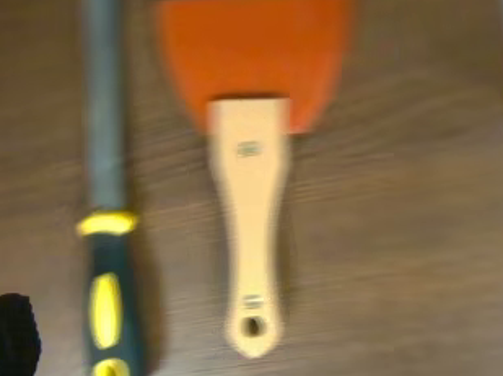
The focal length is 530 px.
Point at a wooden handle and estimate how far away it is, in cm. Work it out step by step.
Pixel: (248, 121)
Opposite edges: (247, 100), (256, 357)
Span in the image = √((256 − 247)² + (357 − 100)²) = 257 px
Physical span ≈ 12.7 cm
Distance = focal length × physical span / span in the image = 530 × 12.7 / 257 = 26.2 cm
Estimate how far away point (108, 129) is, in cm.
28.1
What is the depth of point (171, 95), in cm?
27.8
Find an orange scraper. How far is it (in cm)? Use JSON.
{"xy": [254, 44], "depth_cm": 26.6}
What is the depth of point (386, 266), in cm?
26.5
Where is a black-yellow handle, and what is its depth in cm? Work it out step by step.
Pixel: (114, 336)
Opposite edges: (86, 311), (137, 308)
Span in the image = √((137 − 86)² + (311 − 308)²) = 51 px
Physical span ≈ 2.5 cm
Distance = focal length × physical span / span in the image = 530 × 2.5 / 51 = 26.0 cm
